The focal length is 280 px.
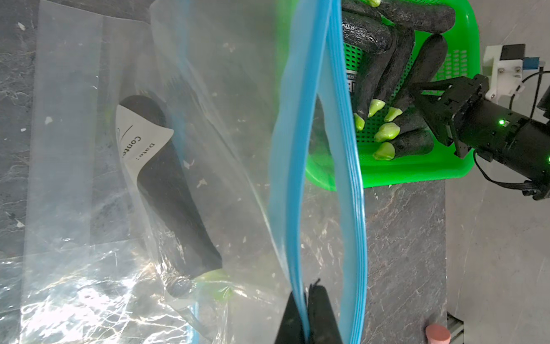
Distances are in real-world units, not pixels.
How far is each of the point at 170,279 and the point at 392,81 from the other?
368mm

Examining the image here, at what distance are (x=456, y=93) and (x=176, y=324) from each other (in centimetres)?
38.8

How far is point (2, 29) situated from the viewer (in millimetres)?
229

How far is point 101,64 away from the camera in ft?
0.850

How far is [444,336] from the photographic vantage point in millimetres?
529

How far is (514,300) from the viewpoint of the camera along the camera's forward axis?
527 mm

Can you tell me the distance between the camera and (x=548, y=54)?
444 mm

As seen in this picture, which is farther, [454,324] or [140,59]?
[454,324]

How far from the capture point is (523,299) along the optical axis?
51.4cm

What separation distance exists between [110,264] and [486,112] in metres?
0.411

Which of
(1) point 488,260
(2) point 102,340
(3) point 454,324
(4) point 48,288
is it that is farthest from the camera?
(3) point 454,324

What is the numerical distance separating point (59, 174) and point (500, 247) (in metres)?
0.717

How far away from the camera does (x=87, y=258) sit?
0.878 feet

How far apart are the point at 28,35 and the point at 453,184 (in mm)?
723

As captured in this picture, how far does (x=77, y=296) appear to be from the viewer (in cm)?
26.7

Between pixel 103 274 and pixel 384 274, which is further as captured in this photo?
pixel 384 274

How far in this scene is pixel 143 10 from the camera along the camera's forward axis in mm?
270

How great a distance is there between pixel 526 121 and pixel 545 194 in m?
0.072

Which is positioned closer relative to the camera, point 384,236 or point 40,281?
point 40,281

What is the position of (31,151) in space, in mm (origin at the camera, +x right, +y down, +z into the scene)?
(-188, -16, 244)

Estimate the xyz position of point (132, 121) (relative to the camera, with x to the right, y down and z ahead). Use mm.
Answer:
(-117, -41, 248)

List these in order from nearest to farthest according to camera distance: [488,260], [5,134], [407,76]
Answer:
[5,134], [407,76], [488,260]

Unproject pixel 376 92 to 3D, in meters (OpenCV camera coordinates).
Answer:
(0.151, -0.111, 0.392)
